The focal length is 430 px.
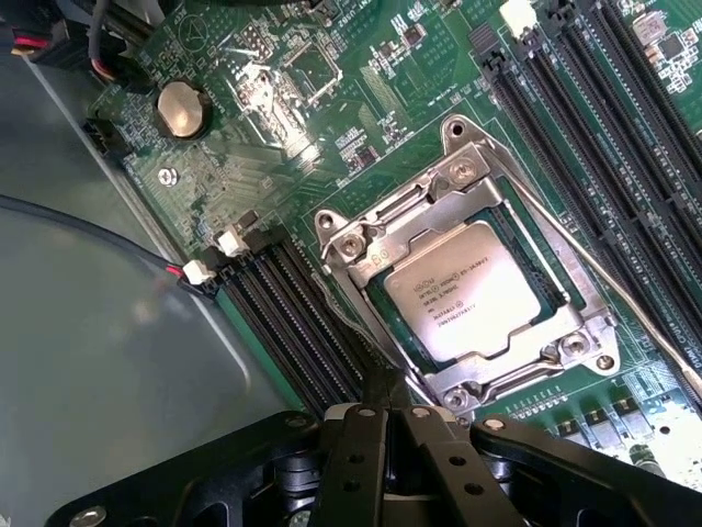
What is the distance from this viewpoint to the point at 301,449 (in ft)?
0.326

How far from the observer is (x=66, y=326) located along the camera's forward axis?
130mm

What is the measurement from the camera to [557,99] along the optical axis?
131mm

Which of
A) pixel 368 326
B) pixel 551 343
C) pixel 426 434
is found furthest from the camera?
pixel 368 326

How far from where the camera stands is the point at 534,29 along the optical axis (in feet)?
0.389

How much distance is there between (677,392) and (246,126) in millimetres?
180

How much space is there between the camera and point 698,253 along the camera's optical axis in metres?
0.130

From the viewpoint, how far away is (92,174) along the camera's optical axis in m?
0.172

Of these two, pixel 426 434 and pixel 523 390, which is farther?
pixel 523 390

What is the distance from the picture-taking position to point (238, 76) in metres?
0.159

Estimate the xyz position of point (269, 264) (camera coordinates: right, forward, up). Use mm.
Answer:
(-32, 169, 2)

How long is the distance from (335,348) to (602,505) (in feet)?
0.365

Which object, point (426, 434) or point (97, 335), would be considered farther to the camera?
point (97, 335)

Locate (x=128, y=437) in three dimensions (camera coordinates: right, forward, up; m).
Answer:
(-0.066, 0.128, -0.051)

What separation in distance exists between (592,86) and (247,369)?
16.2cm

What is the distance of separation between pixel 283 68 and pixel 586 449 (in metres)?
0.147

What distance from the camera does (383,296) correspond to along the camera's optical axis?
16.2cm

